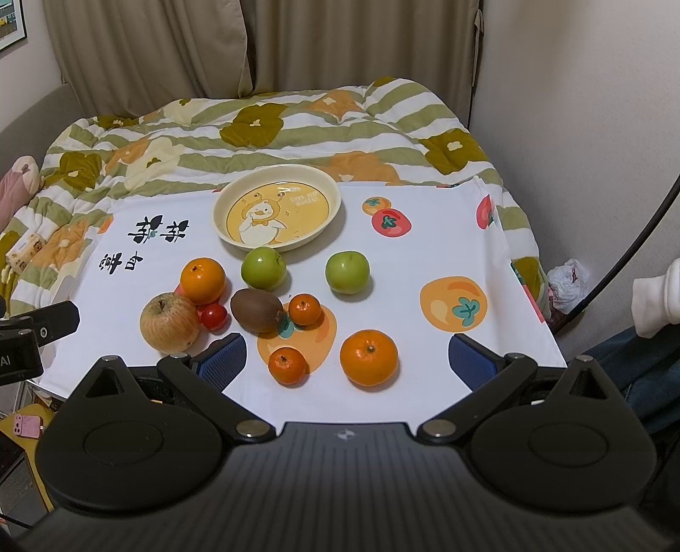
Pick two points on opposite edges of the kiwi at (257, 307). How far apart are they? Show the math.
Real span ≈ 5.1 cm
Opposite edges: (250, 333), (263, 290)
Span in pixels = √((263 − 250)² + (333 − 290)²) = 45 px
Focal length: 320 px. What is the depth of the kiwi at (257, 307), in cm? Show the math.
Distance from the camera = focal length × real span / span in pixels = 320 × 5.1 / 45 = 36.3 cm
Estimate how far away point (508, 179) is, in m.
1.114
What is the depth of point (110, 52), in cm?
99.1
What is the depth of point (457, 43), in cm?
112.0
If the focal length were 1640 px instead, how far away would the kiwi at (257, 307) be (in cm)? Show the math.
Distance from the camera = focal length × real span / span in pixels = 1640 × 5.1 / 45 = 185.9 cm
